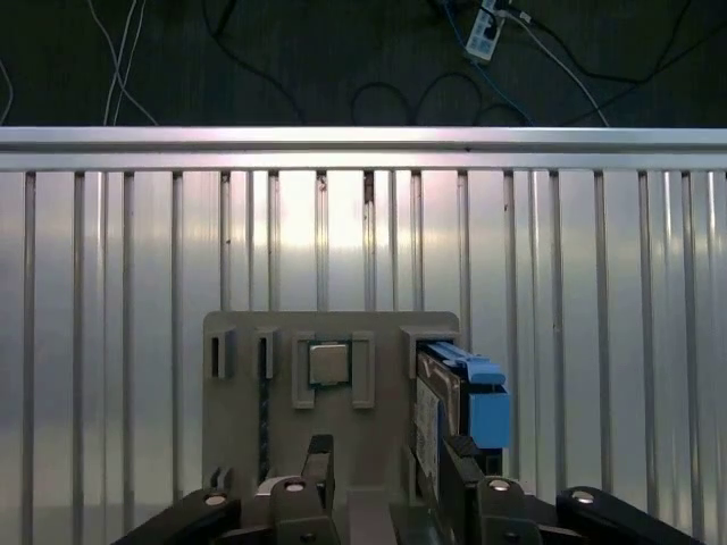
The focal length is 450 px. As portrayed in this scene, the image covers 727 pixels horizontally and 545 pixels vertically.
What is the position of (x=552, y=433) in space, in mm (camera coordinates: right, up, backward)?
(161, -130, -378)

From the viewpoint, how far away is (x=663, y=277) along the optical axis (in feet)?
1.270

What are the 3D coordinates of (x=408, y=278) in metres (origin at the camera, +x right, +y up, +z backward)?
(0.039, 0.000, -0.377)

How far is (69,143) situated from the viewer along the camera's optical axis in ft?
1.207

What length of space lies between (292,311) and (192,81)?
1.104m

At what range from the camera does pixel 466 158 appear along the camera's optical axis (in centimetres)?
38.3

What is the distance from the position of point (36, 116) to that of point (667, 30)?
1791 millimetres

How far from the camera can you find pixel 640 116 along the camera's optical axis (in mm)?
1276

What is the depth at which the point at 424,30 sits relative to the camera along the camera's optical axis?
49.01 inches

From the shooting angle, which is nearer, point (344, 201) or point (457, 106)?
point (344, 201)

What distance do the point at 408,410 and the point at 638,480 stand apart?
210mm

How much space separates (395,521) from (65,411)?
0.283 meters

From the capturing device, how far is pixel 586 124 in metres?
1.268

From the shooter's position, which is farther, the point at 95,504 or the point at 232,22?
the point at 232,22

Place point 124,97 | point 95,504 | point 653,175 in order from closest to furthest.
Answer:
point 95,504, point 653,175, point 124,97

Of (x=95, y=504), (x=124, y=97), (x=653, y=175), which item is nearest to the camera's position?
(x=95, y=504)

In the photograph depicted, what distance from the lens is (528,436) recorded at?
37.7 cm

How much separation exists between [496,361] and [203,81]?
3.857ft

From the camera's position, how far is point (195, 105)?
1.219 metres

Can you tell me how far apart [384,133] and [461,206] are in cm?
9.0

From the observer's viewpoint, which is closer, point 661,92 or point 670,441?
point 670,441

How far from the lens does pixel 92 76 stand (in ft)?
3.990

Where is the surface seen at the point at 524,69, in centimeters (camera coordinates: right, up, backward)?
(45.9, 59.1, -126.0)
